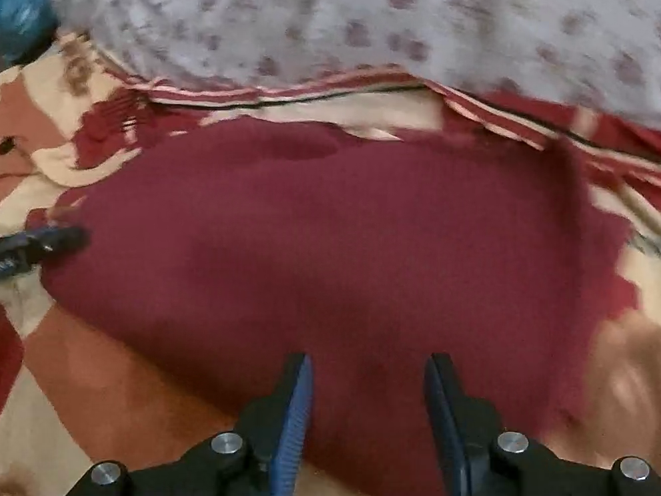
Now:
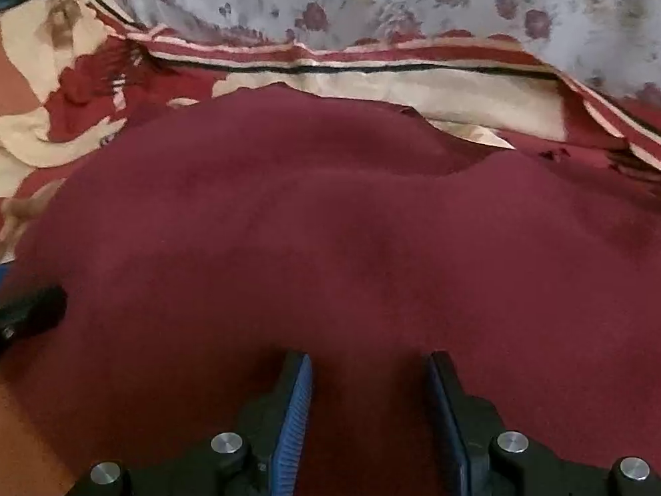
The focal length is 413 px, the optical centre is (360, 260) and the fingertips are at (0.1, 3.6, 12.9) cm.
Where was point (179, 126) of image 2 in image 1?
[177, 150]
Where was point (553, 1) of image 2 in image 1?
[428, 32]
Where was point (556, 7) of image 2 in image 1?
[430, 36]
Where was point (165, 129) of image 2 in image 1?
[166, 152]
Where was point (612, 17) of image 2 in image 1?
[471, 35]
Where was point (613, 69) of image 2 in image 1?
[475, 72]
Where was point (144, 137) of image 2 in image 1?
[151, 159]
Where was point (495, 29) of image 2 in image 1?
[388, 59]
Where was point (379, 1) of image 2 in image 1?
[311, 50]
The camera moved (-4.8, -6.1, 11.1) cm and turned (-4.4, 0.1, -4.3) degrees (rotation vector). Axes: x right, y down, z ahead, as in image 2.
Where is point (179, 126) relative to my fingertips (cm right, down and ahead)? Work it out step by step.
Same point in image 1: (177, 150)
Lens distortion: too large to triangulate
Depth ≈ 20.9 cm
Right of the camera ≈ -10.3 cm
Down from the camera ≈ -7.6 cm
Offset = (right, down, depth) - fingertips = (-10.3, -7.6, 20.9) - (0.1, 3.6, 12.9) = (-10.4, -11.2, 8.0) cm
Between the fingers? no
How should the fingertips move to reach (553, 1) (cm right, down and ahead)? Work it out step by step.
Same point in image 1: (428, 32)
Lens distortion: too large to triangulate
Depth ≈ 20.9 cm
Right of the camera ≈ 12.6 cm
Down from the camera ≈ -17.0 cm
Offset = (right, down, depth) - fingertips = (12.6, -17.0, 20.9) - (0.1, 3.6, 12.9) = (12.5, -20.6, 8.0) cm
Between the fingers? no
